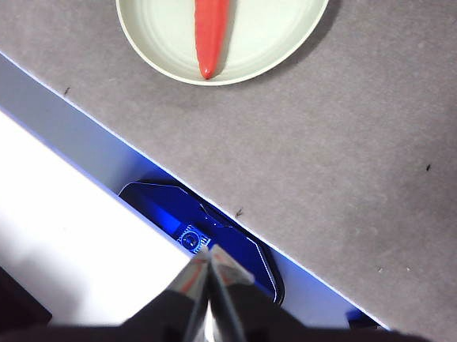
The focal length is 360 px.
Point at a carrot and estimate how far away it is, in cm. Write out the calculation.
Location: (212, 12)
Edges: (195, 39), (223, 39)
Apparent span = 223 − 195 = 28 px
True span ≈ 2.6 cm
Depth = focal length × true span / apparent span = 360 × 2.6 / 28 = 33.4 cm
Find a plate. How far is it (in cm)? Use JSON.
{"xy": [266, 29], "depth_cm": 33.3}
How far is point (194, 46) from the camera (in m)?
0.346
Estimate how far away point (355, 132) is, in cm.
31.2
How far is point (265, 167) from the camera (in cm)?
32.6
